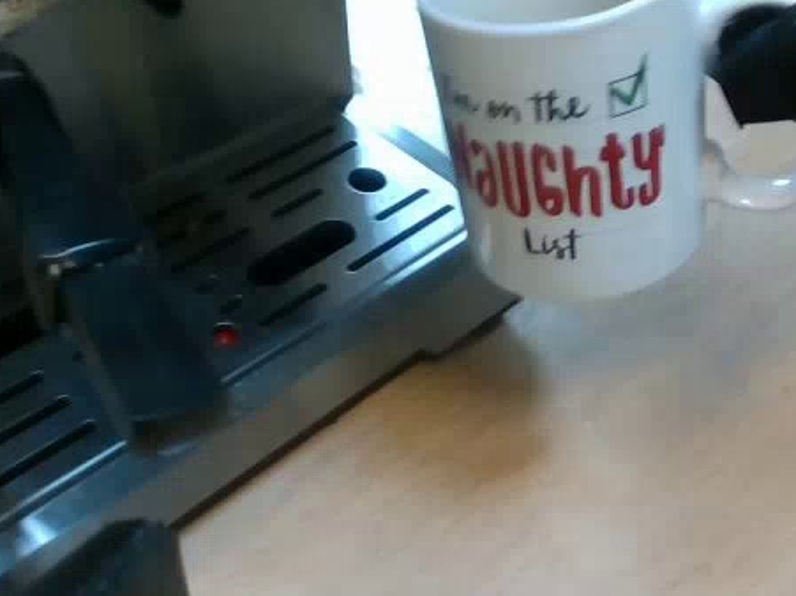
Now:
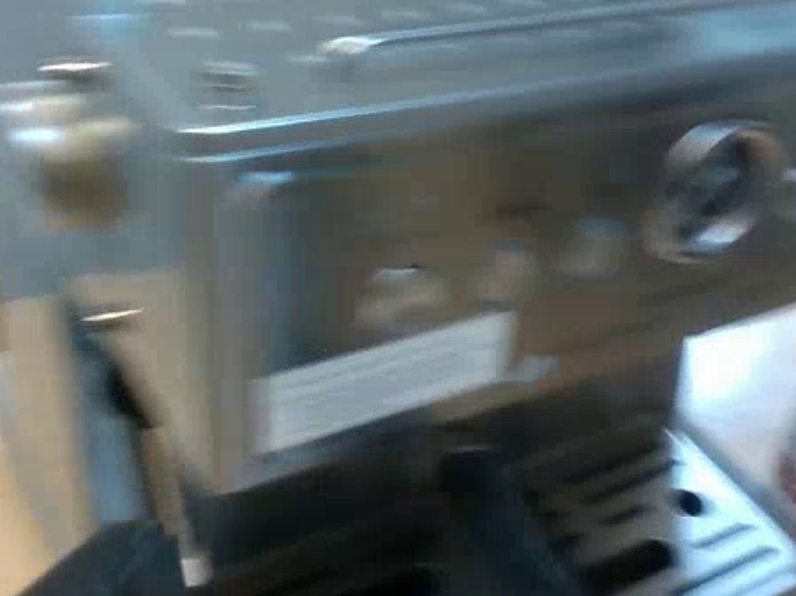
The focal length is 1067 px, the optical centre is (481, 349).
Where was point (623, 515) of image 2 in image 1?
[299, 202]
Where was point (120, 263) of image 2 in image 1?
out of view
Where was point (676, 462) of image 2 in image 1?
[355, 143]
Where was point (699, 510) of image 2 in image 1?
[381, 184]
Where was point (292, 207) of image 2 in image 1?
out of view
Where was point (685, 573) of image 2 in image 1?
[366, 246]
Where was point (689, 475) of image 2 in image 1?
[369, 153]
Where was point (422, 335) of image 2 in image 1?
out of view
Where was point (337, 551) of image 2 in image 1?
out of view
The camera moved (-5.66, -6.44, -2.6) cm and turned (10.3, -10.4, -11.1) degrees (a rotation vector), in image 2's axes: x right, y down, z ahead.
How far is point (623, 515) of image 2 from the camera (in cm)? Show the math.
Same point in image 1: (299, 202)
Lens distortion: small
Corrected for the turn = (299, 202) rotated by (-10.3, 10.4, 11.1) degrees = (507, 382)
Disparity in y = 382 - 515 = -133 px
Pixels from centre = 382 - 349 = 33 px
Depth = (focal length × move down - pixels from centre × move ahead) / disparity = (1067 × (-6.44) - 33 × (-2.6)) / (-133) = (-6871.48 - (-85.8)) / (-133) = -6785.68 / (-133) = 51.0 cm
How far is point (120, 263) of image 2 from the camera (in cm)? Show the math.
Same point in image 1: out of view, so can't triangulate
Depth by eye ≈ 27.0 cm
